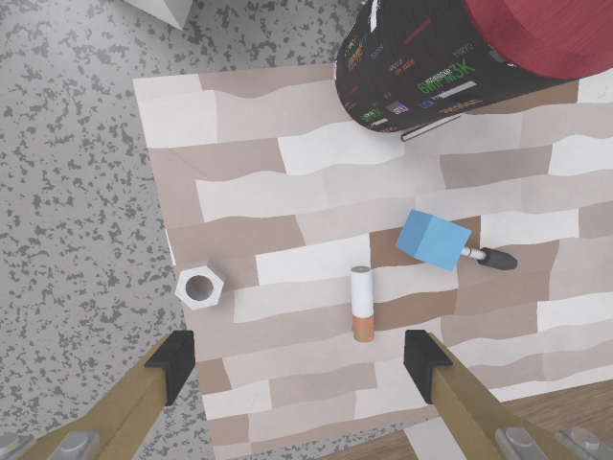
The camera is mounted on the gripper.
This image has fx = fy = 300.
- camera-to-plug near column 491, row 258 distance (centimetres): 20.1
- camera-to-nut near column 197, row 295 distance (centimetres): 18.7
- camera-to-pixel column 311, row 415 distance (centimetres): 22.3
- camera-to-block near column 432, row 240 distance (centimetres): 17.7
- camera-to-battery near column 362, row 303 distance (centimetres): 19.4
